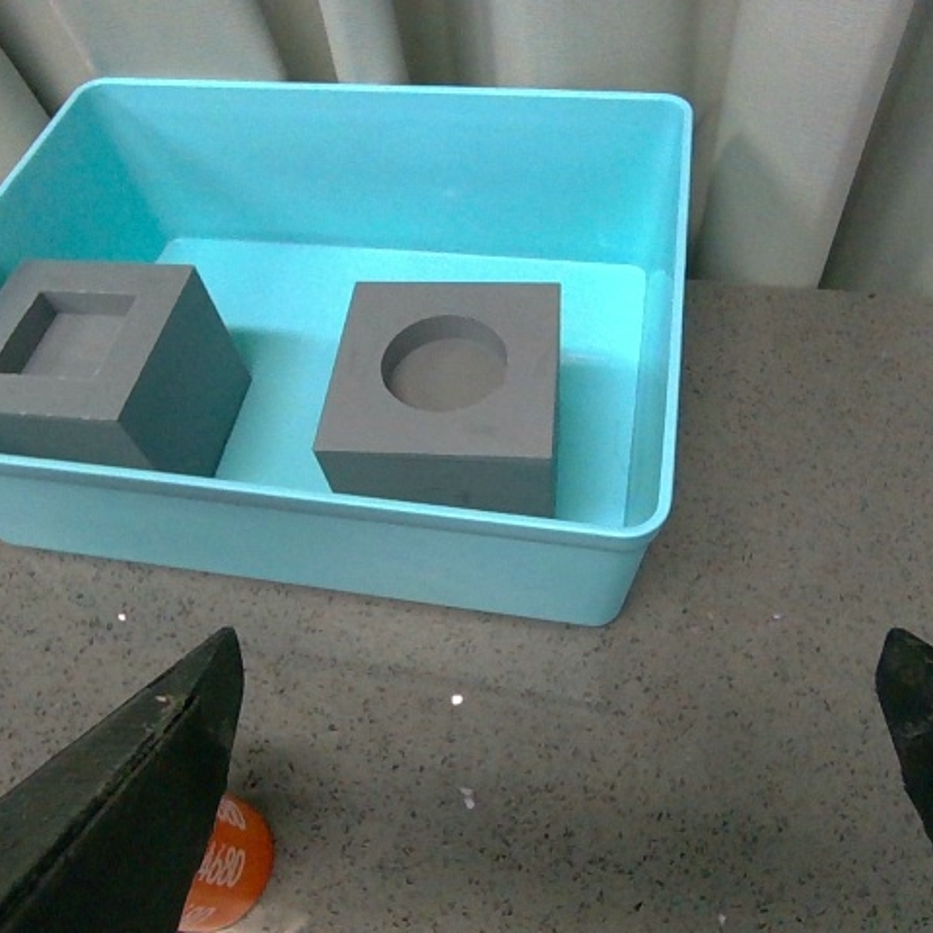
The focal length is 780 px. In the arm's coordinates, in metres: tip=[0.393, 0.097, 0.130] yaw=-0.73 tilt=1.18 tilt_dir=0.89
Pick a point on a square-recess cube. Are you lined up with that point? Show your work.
Square-recess cube: at (94, 360)
Where the gripper would land, going straight down: (567, 910)
Offset right in the picture ≈ -0.196 m
Offset up in the picture ≈ 0.202 m
Picture right, in the arm's axes = (cos(yaw), sin(yaw)) = (cos(-0.73), sin(-0.73)) = (0.745, -0.667)
Picture up, in the arm's axes = (-sin(yaw), cos(yaw)) = (0.667, 0.745)
Move = offset right × picture right + offset up × picture up = -0.196 × (0.745, -0.667) + 0.202 × (0.667, 0.745) = (-0.011, 0.281) m
New position = tip + move = (0.393, 0.097) + (-0.011, 0.281) = (0.382, 0.378) m
Distance to move = √((-0.011)² + 0.281²) = 0.281 m
Lined up (within 0.02 m)? 0.281 ≥ 0.02, so no
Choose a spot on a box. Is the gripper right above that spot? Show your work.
Box: at (296, 193)
Where the gripper would land, going straight down: (567, 910)
Offset right in the picture ≈ -0.134 m
Offset up in the picture ≈ 0.350 m
Picture right, in the arm's axes = (cos(yaw), sin(yaw)) = (cos(-0.73), sin(-0.73)) = (0.745, -0.667)
Picture up, in the arm's axes = (-sin(yaw), cos(yaw)) = (0.667, 0.745)
Move = offset right × picture right + offset up × picture up = -0.134 × (0.745, -0.667) + 0.350 × (0.667, 0.745) = (0.134, 0.350) m
New position = tip + move = (0.393, 0.097) + (0.134, 0.350) = (0.527, 0.447) m
Distance to move = √(0.134² + 0.350²) = 0.375 m
Lined up (within 0.02 m)? 0.375 ≥ 0.02, so no
